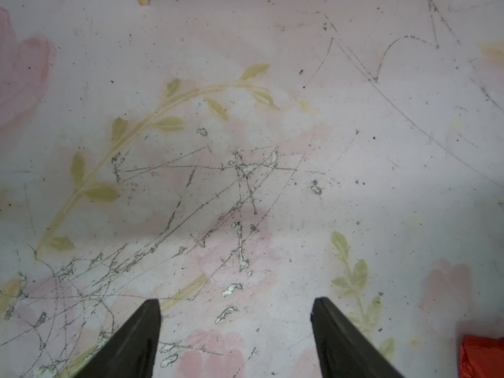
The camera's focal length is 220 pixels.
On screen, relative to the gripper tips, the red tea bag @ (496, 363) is lower.
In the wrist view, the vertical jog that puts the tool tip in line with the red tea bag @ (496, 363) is 0.11 meters down.
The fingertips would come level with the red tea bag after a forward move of 0.04 meters.
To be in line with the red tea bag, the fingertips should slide 0.21 meters to the right.
